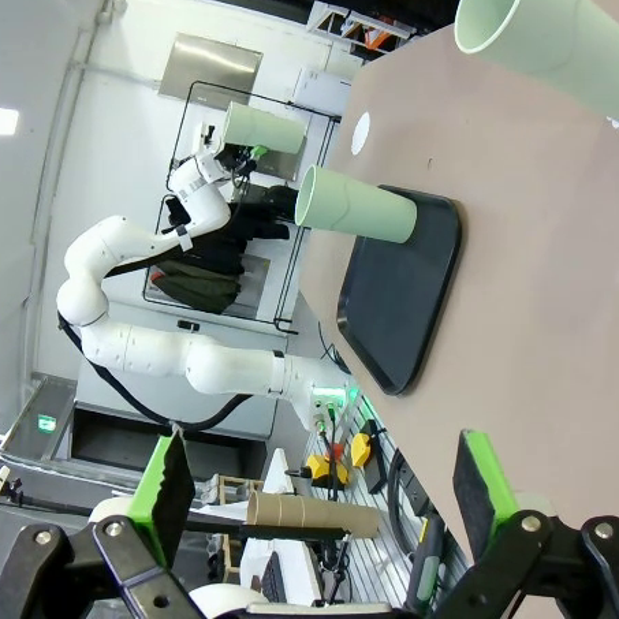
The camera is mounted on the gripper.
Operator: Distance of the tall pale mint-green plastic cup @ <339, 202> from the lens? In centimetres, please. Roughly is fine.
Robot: 64 centimetres
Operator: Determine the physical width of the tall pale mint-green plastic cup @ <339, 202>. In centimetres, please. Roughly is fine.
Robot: 7 centimetres
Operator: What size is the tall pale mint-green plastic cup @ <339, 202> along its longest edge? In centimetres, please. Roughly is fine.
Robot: 17 centimetres
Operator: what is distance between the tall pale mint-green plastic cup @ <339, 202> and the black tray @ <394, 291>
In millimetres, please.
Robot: 157 millimetres
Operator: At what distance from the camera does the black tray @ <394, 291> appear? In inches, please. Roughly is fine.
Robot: 28 inches
